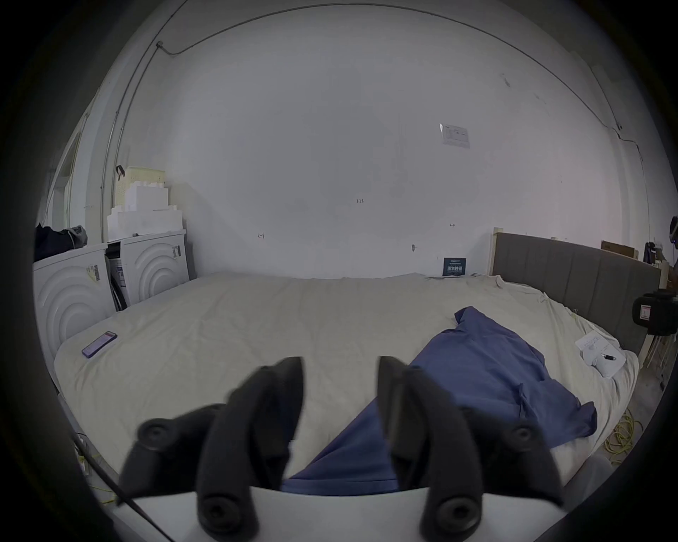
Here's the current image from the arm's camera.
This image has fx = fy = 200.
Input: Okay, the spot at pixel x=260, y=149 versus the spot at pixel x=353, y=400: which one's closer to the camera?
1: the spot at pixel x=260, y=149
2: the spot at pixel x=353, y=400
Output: 2: the spot at pixel x=353, y=400
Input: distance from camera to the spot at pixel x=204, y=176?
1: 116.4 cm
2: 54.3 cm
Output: 1: 116.4 cm
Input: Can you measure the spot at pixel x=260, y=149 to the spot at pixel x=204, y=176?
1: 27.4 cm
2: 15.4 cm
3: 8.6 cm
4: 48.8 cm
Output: 4: 48.8 cm
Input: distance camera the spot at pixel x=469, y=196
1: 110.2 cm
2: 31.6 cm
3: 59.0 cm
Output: 1: 110.2 cm
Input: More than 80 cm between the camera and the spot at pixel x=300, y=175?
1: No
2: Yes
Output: 2: Yes
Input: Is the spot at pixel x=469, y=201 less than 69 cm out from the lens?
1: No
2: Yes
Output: 1: No
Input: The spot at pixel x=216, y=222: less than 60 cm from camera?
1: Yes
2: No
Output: 2: No
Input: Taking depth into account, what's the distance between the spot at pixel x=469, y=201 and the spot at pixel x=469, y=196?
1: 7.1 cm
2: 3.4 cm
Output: 2: 3.4 cm
